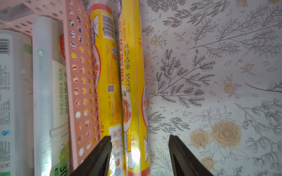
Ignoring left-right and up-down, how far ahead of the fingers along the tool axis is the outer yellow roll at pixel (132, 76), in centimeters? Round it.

8 centimeters

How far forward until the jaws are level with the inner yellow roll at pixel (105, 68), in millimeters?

94 millimeters

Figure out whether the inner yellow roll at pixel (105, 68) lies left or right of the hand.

Left

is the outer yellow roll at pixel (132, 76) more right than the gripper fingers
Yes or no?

No

